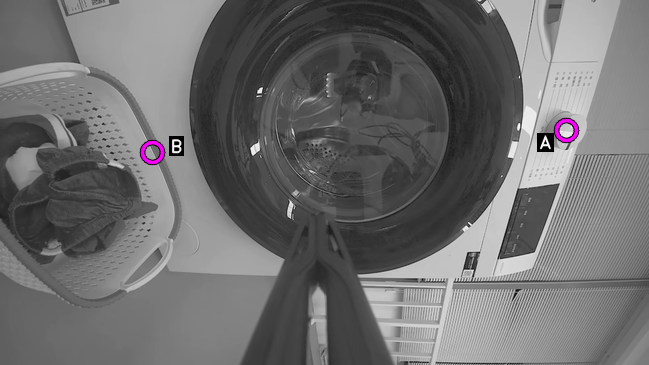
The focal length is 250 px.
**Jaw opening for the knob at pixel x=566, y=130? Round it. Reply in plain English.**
It's about 4 cm across.

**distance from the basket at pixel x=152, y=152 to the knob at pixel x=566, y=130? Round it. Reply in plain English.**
Just about 62 cm.

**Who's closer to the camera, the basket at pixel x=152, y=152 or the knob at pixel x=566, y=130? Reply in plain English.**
The knob.

